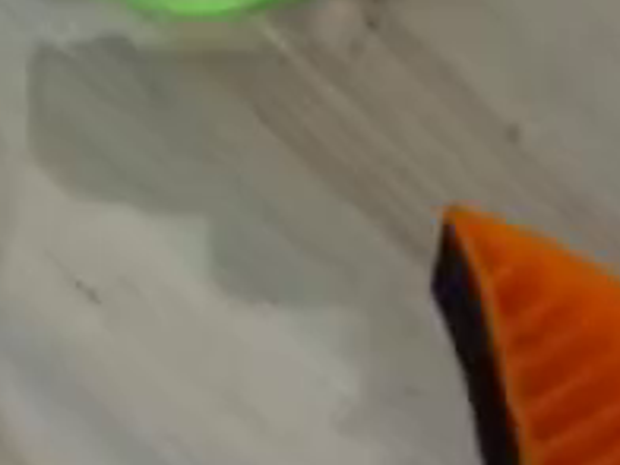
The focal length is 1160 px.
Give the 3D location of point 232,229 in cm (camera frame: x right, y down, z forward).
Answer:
(-2.2, -0.1, 32.7)

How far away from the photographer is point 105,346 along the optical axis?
1.134ft

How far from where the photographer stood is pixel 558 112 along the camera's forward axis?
308mm

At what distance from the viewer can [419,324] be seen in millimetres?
336

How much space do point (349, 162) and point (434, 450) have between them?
0.309 ft

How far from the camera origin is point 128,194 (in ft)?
1.064

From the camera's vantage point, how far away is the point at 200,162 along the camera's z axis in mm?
319

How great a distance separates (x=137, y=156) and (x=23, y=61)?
0.041m

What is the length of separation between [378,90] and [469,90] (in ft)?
0.076

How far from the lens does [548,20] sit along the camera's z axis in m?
0.299

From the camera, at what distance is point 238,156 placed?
318 millimetres

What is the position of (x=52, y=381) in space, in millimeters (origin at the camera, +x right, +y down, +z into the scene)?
(-80, 46, 352)

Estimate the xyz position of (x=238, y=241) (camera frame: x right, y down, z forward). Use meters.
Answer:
(-0.021, 0.003, 0.328)

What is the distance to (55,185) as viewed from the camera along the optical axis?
324 mm

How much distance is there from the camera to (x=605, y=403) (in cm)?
12.0

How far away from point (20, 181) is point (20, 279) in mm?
32
